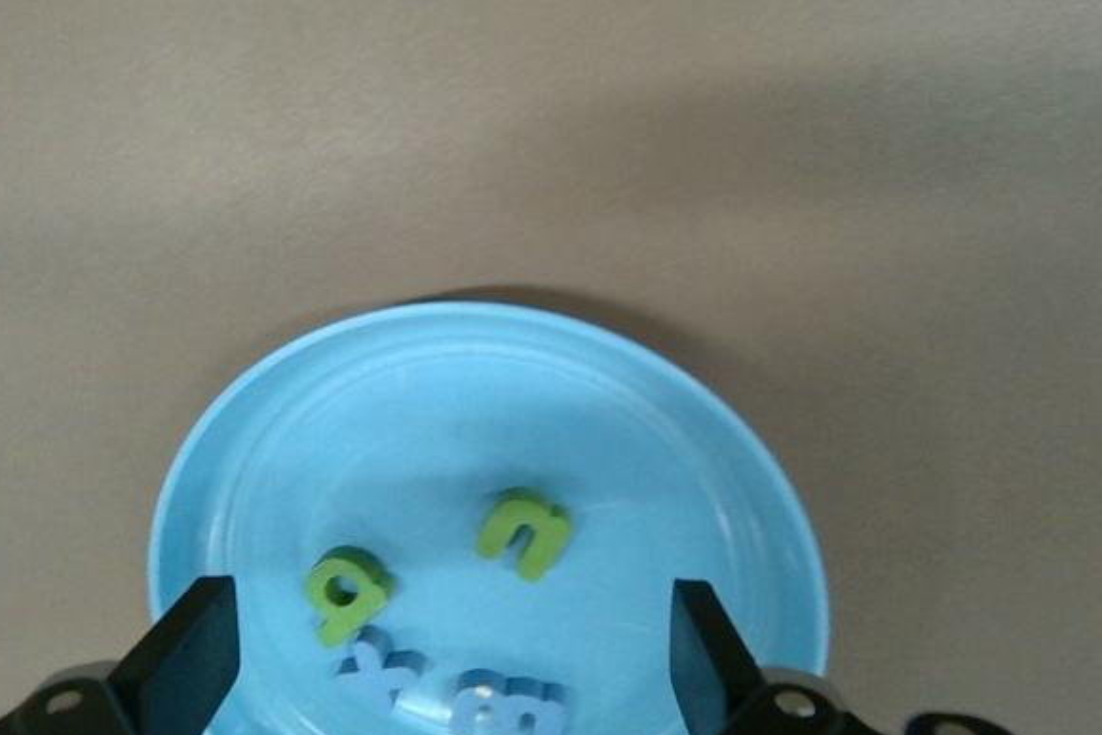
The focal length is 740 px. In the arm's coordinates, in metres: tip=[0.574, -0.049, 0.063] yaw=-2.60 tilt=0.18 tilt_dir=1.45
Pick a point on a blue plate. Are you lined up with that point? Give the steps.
Blue plate: at (377, 433)
Where the gripper would land: (488, 499)
Gap right in the image ≈ -0.035 m
Gap up in the image ≈ 0.020 m
Image right, in the arm's axes = (cos(yaw), sin(yaw)) = (cos(-2.60), sin(-2.60)) = (-0.857, -0.516)
Image up, in the arm's axes = (-sin(yaw), cos(yaw)) = (0.516, -0.857)
Move = gap right × image right + gap up × image up = -0.035 × (-0.857, -0.516) + 0.020 × (0.516, -0.857) = (0.040, 0.001) m
New position = tip + move = (0.574, -0.049) + (0.040, 0.001) = (0.614, -0.048) m
Distance to move = √(0.040² + 0.001²) = 0.040 m
Lined up (within 0.02 m)? 0.040 ≥ 0.02, so no
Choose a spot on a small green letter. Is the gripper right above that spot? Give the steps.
Small green letter: at (348, 604)
Where the gripper would land: (488, 499)
Gap right in the image ≈ -0.046 m
Gap up in the image ≈ -0.035 m
Image right, in the arm's axes = (cos(yaw), sin(yaw)) = (cos(-2.60), sin(-2.60)) = (-0.857, -0.516)
Image up, in the arm's axes = (-sin(yaw), cos(yaw)) = (0.516, -0.857)
Move = gap right × image right + gap up × image up = -0.046 × (-0.857, -0.516) + (-0.035) × (0.516, -0.857) = (0.021, 0.054) m
New position = tip + move = (0.574, -0.049) + (0.021, 0.054) = (0.595, 0.005) m
Distance to move = √(0.021² + 0.054²) = 0.058 m
Lined up (within 0.02 m)? 0.058 ≥ 0.02, so no
